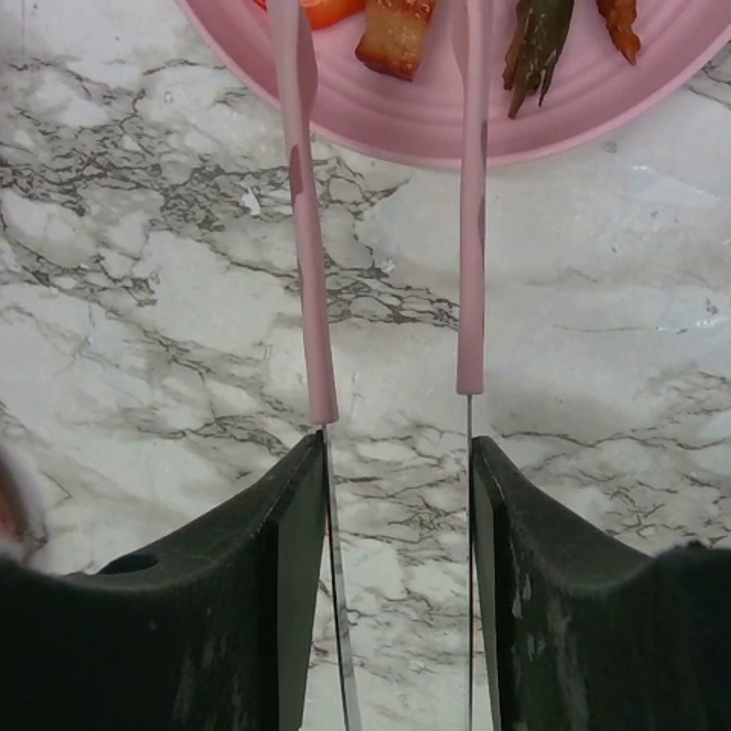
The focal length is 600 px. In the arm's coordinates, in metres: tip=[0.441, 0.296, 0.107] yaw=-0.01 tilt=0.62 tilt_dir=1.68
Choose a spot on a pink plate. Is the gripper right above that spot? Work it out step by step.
Pink plate: at (384, 118)
Going straight down, the gripper lands at: (433, 363)
Error right in the image ≈ -0.013 m
Error up in the image ≈ 0.087 m
Image right, in the arm's axes = (cos(yaw), sin(yaw)) = (cos(-0.01), sin(-0.01)) = (1.000, -0.010)
Image up, in the arm's axes = (-sin(yaw), cos(yaw)) = (0.010, 1.000)
Move = error right × image right + error up × image up = -0.013 × (1.000, -0.010) + 0.087 × (0.010, 1.000) = (-0.012, 0.087) m
New position = tip + move = (0.441, 0.296) + (-0.012, 0.087) = (0.429, 0.383) m
Distance to move = √((-0.012)² + 0.087²) = 0.088 m
Lined up (within 0.02 m)? 0.088 ≥ 0.02, so no
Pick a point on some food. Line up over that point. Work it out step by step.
Food: at (398, 23)
Going straight down, the gripper lands at: (433, 363)
Error right in the image ≈ -0.006 m
Error up in the image ≈ 0.112 m
Image right, in the arm's axes = (cos(yaw), sin(yaw)) = (cos(-0.01), sin(-0.01)) = (1.000, -0.010)
Image up, in the arm's axes = (-sin(yaw), cos(yaw)) = (0.010, 1.000)
Move = error right × image right + error up × image up = -0.006 × (1.000, -0.010) + 0.112 × (0.010, 1.000) = (-0.005, 0.112) m
New position = tip + move = (0.441, 0.296) + (-0.005, 0.112) = (0.436, 0.408) m
Distance to move = √((-0.005)² + 0.112²) = 0.112 m
Lined up before the move (within 0.02 m)? 0.112 ≥ 0.02, so no
